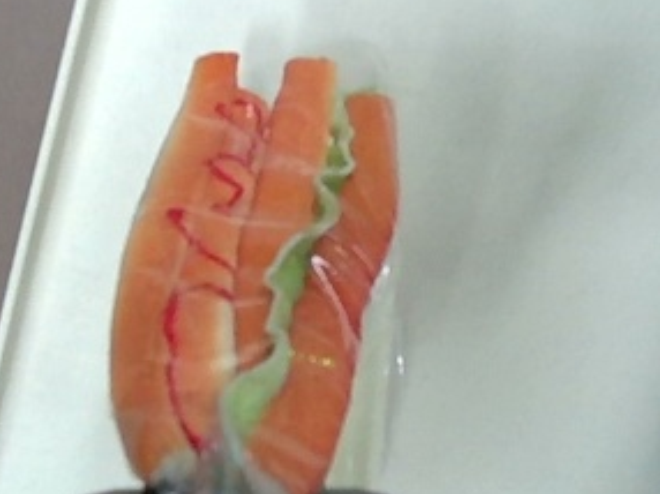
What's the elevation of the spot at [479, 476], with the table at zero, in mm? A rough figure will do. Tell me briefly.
It's 0 millimetres up.
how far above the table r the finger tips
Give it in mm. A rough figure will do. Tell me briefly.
The drop is 131 millimetres.
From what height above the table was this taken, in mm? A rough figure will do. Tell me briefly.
It's 270 millimetres up.
